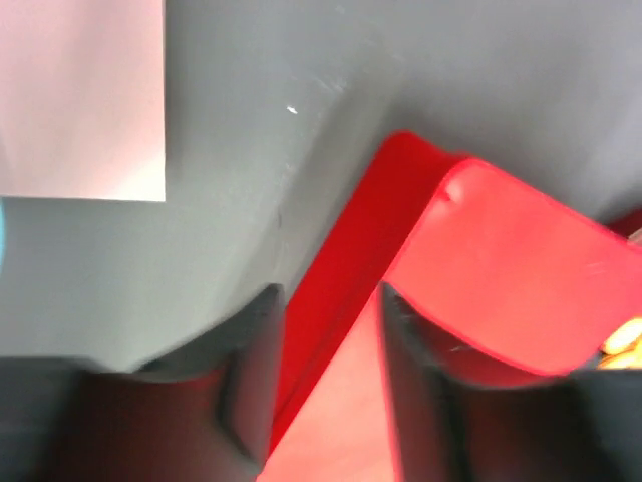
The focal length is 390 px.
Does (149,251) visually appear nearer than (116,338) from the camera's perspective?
Yes

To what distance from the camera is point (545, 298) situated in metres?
0.22

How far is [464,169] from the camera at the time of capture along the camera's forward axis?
16.1 centimetres

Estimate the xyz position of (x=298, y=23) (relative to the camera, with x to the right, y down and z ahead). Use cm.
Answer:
(-1.2, -9.7, 17.3)

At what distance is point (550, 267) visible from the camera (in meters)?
0.21

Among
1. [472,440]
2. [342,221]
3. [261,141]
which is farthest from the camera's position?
[342,221]

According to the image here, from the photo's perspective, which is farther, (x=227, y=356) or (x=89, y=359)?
(x=89, y=359)

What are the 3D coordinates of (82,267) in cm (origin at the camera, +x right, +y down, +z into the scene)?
(-13.0, 1.4, 20.6)

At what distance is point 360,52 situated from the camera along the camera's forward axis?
188 millimetres

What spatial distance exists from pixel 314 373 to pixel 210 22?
0.17m

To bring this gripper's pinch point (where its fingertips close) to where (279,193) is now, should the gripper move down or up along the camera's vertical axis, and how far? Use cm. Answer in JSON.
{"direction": "up", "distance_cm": 4.6}

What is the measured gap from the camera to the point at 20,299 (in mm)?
206

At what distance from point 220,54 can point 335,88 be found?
2.23 inches

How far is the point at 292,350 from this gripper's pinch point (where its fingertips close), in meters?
0.10

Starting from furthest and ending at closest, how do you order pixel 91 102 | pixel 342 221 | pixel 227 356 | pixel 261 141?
pixel 342 221, pixel 261 141, pixel 91 102, pixel 227 356

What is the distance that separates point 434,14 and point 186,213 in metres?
0.16

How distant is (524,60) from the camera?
21.6 cm

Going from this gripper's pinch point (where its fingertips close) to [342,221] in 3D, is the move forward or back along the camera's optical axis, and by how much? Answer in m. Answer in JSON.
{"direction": "forward", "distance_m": 0.080}

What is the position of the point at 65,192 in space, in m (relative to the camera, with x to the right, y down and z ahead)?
(-0.112, -0.021, 0.167)

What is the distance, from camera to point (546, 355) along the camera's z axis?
0.25 m

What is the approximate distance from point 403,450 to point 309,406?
0.13 metres

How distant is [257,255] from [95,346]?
0.374ft

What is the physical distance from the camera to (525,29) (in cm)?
20.6

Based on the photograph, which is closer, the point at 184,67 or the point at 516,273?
the point at 184,67

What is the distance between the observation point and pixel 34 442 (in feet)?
0.10

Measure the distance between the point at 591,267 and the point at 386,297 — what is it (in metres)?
0.16

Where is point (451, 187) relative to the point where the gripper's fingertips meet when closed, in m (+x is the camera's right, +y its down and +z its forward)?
(0.052, -0.042, 0.014)
